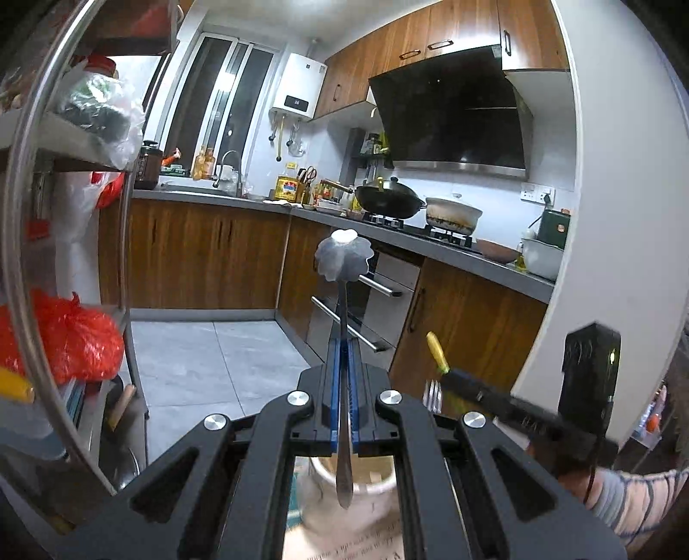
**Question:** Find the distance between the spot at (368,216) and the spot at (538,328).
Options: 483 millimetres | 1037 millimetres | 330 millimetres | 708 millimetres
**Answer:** 1037 millimetres

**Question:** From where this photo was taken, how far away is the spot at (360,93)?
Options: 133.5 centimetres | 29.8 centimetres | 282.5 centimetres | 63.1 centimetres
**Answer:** 133.5 centimetres

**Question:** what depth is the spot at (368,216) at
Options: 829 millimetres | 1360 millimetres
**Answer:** 1360 millimetres

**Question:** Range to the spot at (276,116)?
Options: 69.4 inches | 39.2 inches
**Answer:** 69.4 inches

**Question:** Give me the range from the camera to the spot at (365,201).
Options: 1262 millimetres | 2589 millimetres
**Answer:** 1262 millimetres

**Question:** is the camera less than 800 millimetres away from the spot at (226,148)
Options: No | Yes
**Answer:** No

